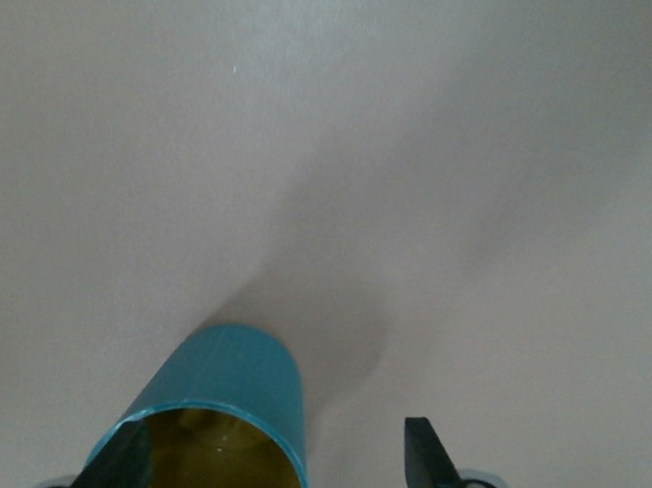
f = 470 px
Q1. Side of the cup seen at [221, 407] with respect to the end effector: left or right?
[A] left
[B] right
A1. A

Q2. Estimate how far from the lens the cup seen at [221, 407] is.
[A] 15.1 centimetres
[B] 7.0 centimetres
A2. A

